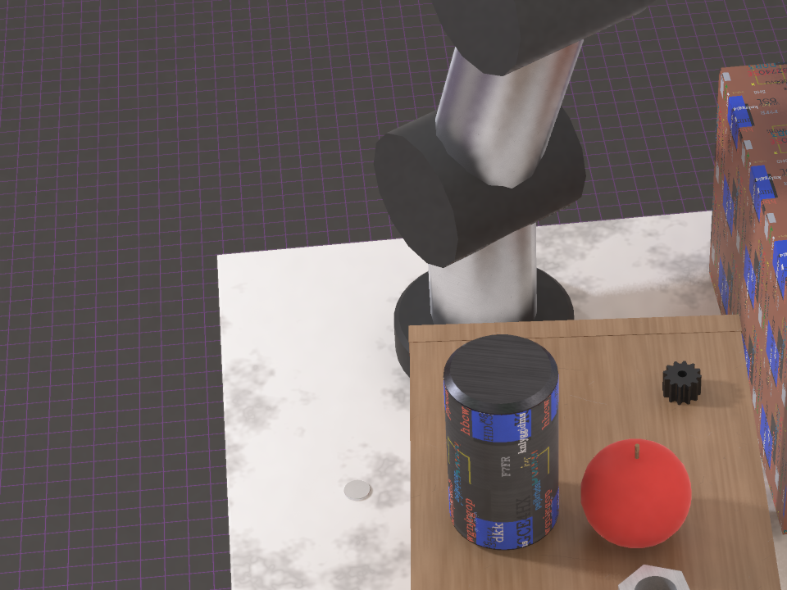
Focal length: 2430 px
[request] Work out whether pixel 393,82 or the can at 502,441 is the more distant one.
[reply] pixel 393,82
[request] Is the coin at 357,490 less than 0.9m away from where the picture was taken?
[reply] No.
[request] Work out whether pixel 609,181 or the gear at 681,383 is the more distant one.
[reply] pixel 609,181
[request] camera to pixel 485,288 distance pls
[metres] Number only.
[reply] 1.77
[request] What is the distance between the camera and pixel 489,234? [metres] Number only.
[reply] 1.72
